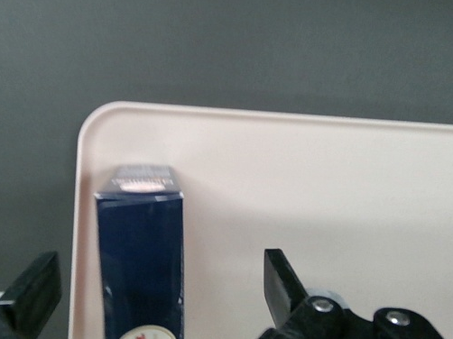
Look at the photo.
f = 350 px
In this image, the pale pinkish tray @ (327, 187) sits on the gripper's right.
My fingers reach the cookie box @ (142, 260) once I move 0.4 inches left, 0.4 inches down and 0.3 inches forward.
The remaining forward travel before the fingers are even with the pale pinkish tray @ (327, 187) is 5.7 inches.
